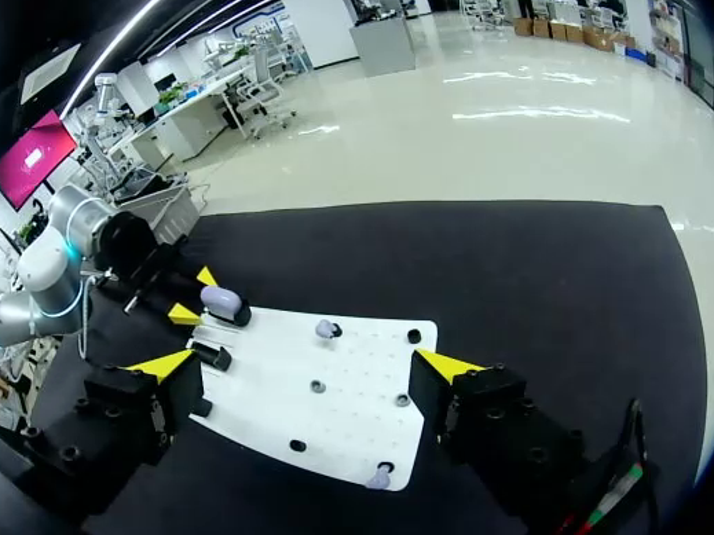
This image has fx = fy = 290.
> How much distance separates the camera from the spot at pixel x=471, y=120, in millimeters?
1941 mm.
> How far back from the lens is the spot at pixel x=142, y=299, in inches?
11.6 in.
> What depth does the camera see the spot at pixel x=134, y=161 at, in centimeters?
317.3 cm.
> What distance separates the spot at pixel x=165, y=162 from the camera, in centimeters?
371.8 cm.
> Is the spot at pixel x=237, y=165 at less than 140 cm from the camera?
Nope.
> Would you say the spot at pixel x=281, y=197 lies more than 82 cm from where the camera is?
Yep.
